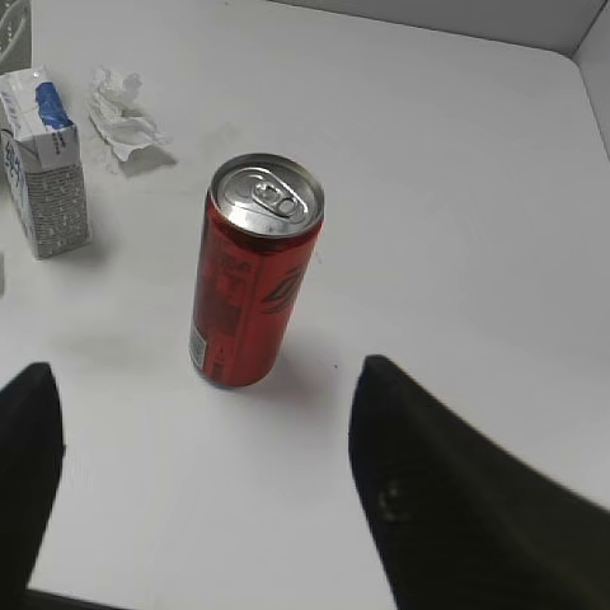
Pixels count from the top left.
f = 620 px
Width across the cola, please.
approx. 5.2 cm
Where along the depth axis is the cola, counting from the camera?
approx. 28.4 cm
